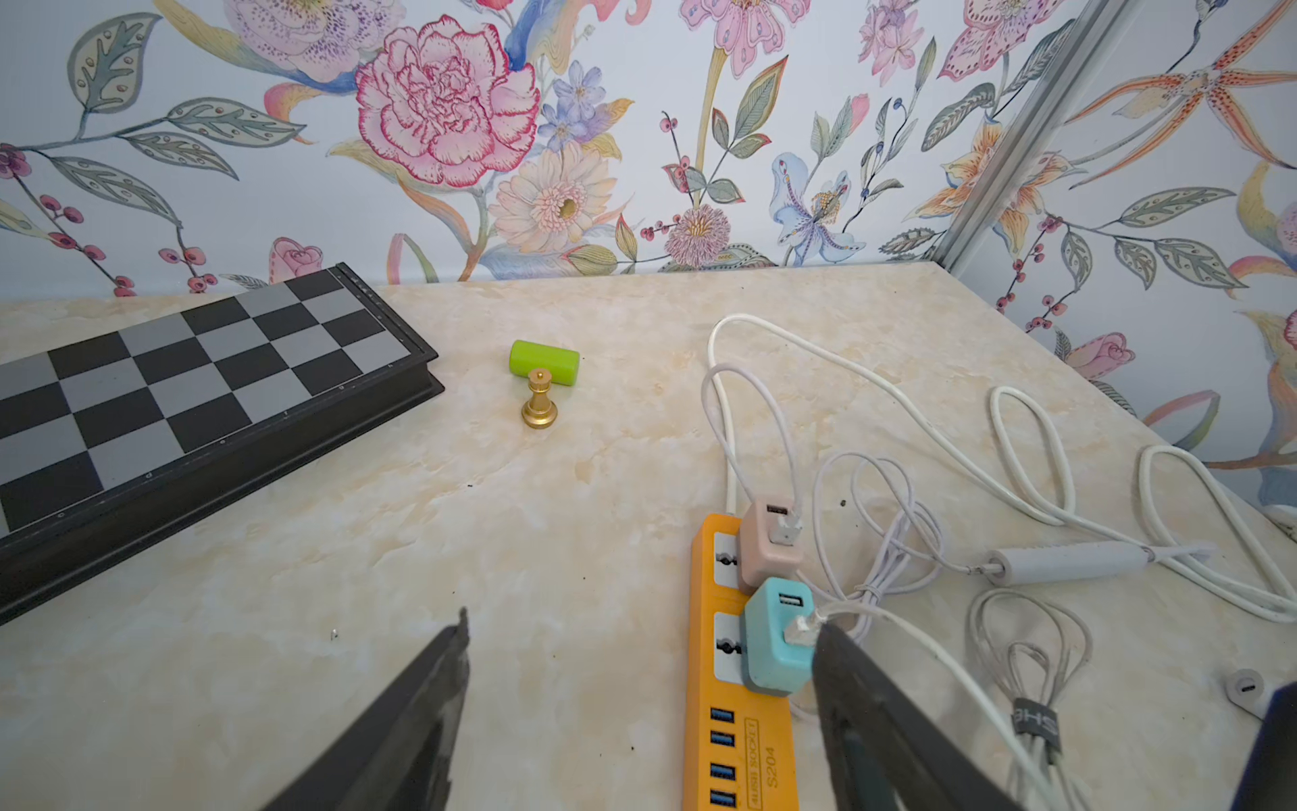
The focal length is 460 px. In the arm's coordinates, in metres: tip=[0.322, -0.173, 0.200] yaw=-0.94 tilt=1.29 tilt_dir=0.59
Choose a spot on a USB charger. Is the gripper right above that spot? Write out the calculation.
USB charger: pixel (771, 555)
Spot straight below the gripper: (580, 802)
Gap right in the image ≈ 0.089 m
Gap up in the image ≈ 0.090 m
Image right, in the arm's axes = (cos(yaw), sin(yaw)) = (cos(-0.94), sin(-0.94)) = (0.590, -0.808)
Image up, in the arm's axes = (-sin(yaw), cos(yaw)) = (0.808, 0.590)
Move = gap right × image right + gap up × image up = 0.089 × (0.590, -0.808) + 0.090 × (0.808, 0.590) = (0.125, -0.019) m
Target = tip + move = (0.322, -0.173) + (0.125, -0.019) = (0.447, -0.192) m
Distance to move = √(0.125² + (-0.019)²) = 0.126 m
Lined up (within 0.02 m)? 0.126 ≥ 0.02, so no
